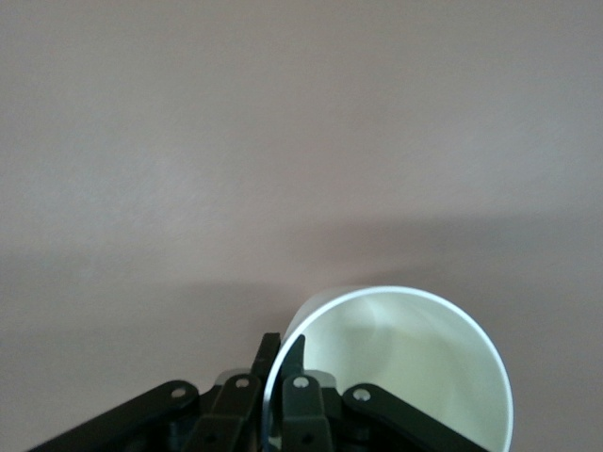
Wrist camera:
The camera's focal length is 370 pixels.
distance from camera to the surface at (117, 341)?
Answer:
259 mm
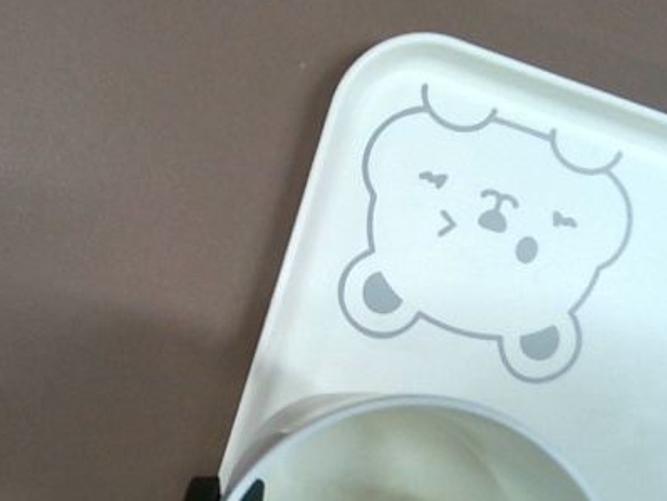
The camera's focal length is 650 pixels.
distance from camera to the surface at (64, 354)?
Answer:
216 mm
